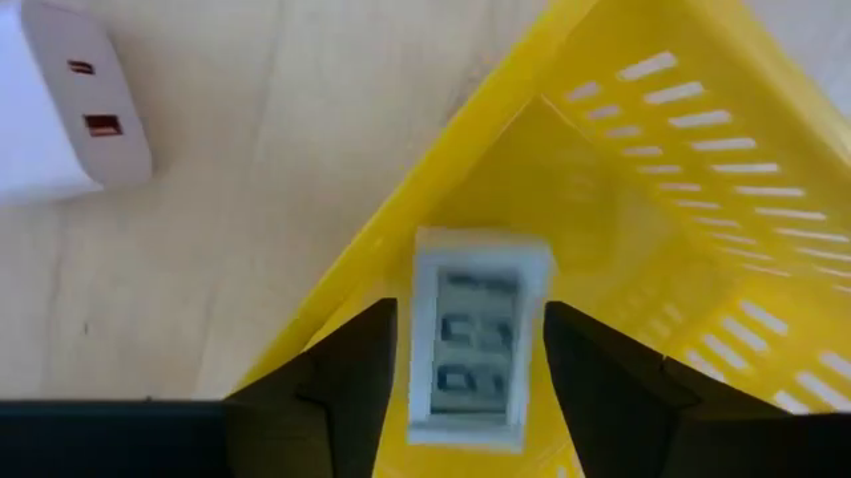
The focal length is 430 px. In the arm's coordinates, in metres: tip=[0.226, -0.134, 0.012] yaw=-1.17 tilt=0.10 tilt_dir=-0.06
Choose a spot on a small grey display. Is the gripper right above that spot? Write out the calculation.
Small grey display: pixel (474, 337)
Going straight down, the gripper lands at: (469, 318)
Gap right in the image ≈ 0.000 m
Gap up in the image ≈ 0.000 m
Image right, in the arm's axes = (cos(yaw), sin(yaw)) = (cos(-1.17), sin(-1.17)) = (0.390, -0.921)
Image up, in the arm's axes = (-sin(yaw), cos(yaw)) = (0.921, 0.390)
Move = gap right × image right + gap up × image up = 0.000 × (0.390, -0.921) + 0.000 × (0.921, 0.390) = (0.000, 0.000) m
Goal = tip + move = (0.226, -0.134) + (0.000, 0.000) = (0.226, -0.134) m
Length of the move = √(0.000² + 0.000²) = 0.000 m
Lined up (within 0.02 m)? 0.000 < 0.02, so yes
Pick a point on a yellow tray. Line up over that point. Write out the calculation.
Yellow tray: pixel (692, 199)
Going straight down, the gripper lands at: (469, 318)
Gap right in the image ≈ 0.056 m
Gap up in the image ≈ 0.030 m
Image right, in the arm's axes = (cos(yaw), sin(yaw)) = (cos(-1.17), sin(-1.17)) = (0.390, -0.921)
Image up, in the arm's axes = (-sin(yaw), cos(yaw)) = (0.921, 0.390)
Move = gap right × image right + gap up × image up = 0.056 × (0.390, -0.921) + 0.030 × (0.921, 0.390) = (0.049, -0.040) m
Goal = tip + move = (0.226, -0.134) + (0.049, -0.040) = (0.275, -0.174) m
Length of the move = √(0.049² + (-0.040)²) = 0.063 m
Lined up before moving (within 0.02 m)? 0.063 ≥ 0.02, so no
